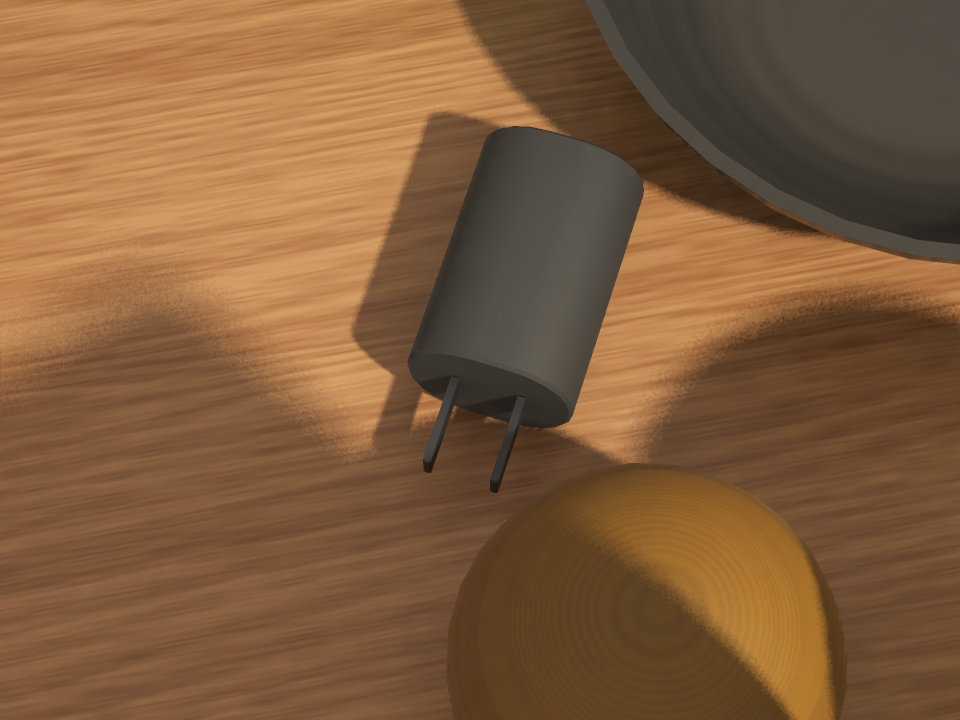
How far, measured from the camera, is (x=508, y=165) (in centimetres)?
44.0

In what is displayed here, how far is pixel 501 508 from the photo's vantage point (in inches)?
17.46

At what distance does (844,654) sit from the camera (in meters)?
0.39

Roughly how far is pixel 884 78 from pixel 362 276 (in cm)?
11.1

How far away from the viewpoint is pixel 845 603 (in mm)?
437

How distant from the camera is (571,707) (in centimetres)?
36.8

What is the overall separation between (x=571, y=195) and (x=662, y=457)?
0.05 meters

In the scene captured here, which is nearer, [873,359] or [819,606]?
[819,606]

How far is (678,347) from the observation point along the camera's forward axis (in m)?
0.46

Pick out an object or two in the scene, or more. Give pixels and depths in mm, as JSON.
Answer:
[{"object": "charger", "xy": [525, 283], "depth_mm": 430}]

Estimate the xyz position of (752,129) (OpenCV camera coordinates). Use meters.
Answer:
(0.052, -0.044, 0.459)

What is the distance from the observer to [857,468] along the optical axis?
447mm

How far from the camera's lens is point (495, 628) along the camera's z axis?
378 mm

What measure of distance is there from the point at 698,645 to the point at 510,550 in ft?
0.12

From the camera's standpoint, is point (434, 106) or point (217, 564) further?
point (434, 106)

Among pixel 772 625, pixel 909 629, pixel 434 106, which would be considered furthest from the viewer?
pixel 434 106

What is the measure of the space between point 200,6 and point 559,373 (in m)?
0.12

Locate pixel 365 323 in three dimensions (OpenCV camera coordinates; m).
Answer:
(-0.022, -0.007, 0.457)
